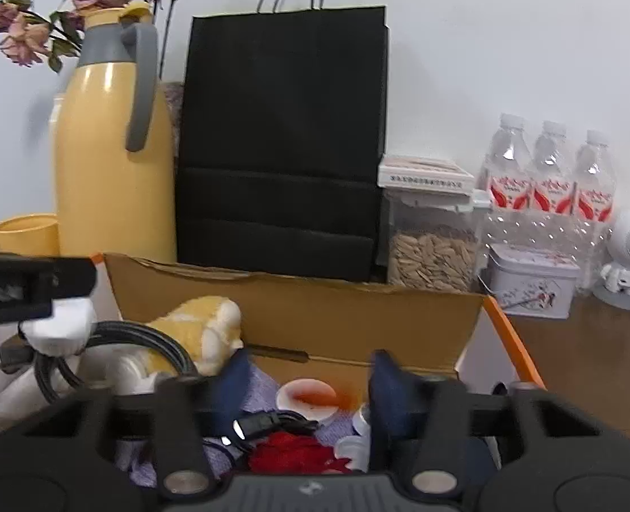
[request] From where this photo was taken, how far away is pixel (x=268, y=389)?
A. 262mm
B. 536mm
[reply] A
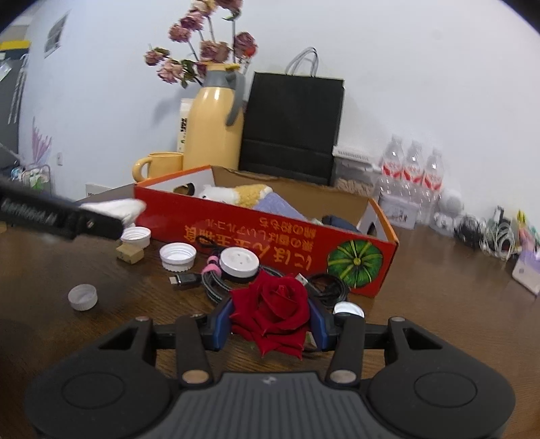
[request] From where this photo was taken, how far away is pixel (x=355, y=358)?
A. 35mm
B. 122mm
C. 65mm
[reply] C
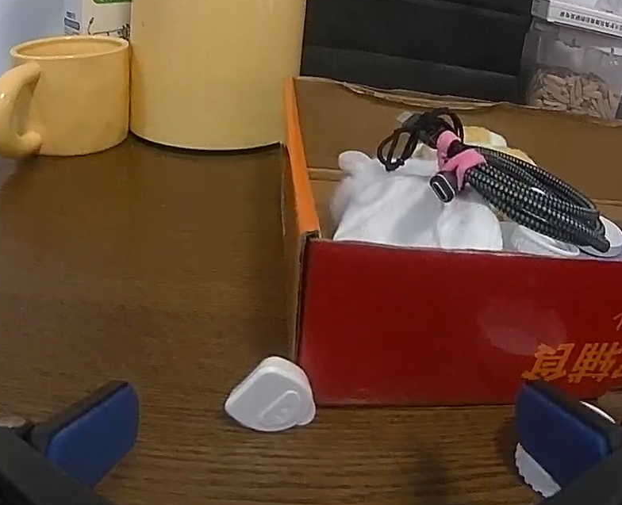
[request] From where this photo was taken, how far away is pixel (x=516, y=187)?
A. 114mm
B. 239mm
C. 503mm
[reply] B
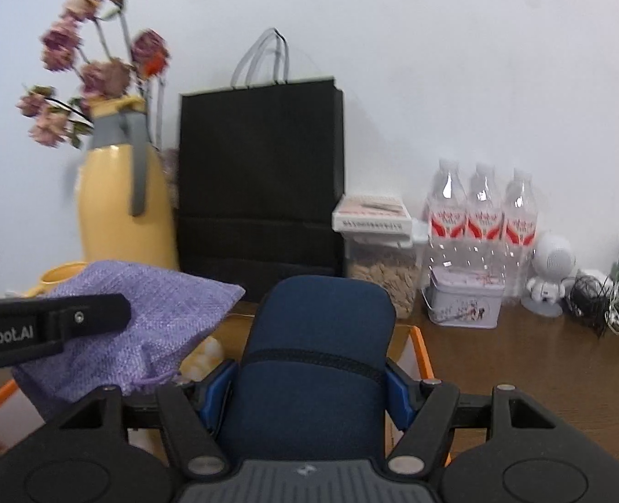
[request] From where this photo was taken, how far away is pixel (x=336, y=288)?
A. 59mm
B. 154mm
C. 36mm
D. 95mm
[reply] B
